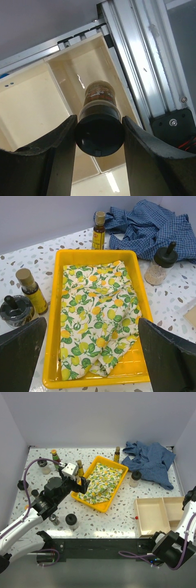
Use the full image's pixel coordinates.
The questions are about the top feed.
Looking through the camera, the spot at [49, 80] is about 0.267 m away.
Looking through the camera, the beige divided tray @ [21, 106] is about 0.275 m away.
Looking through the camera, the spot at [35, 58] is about 0.287 m away.
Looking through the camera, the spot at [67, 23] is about 0.255 m away.
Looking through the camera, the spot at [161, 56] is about 0.254 m away.
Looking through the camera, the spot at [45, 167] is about 0.064 m away.
